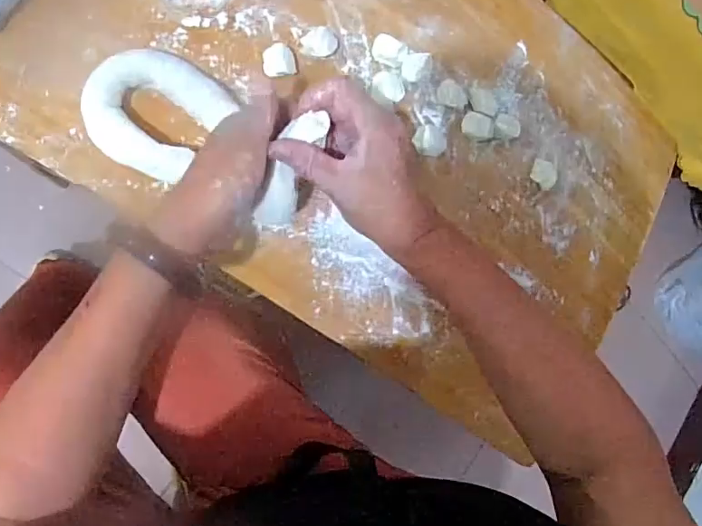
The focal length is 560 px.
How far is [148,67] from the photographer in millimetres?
411

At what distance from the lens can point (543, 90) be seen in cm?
55.2

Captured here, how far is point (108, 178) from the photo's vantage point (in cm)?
42.2

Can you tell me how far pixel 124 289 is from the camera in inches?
12.13

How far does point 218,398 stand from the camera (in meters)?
0.400

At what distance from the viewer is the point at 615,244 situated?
581 mm

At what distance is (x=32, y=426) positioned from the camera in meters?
0.268

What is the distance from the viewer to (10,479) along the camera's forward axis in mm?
251

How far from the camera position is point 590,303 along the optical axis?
56.7cm

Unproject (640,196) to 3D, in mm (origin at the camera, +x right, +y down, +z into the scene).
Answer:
(345, -92, 601)

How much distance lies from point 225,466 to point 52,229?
1.942 ft

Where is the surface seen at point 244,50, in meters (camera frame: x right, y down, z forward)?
(-0.083, -0.188, 0.458)

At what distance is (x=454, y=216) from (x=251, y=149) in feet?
0.765

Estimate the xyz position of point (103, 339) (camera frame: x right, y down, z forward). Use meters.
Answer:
(-0.141, 0.042, 0.298)
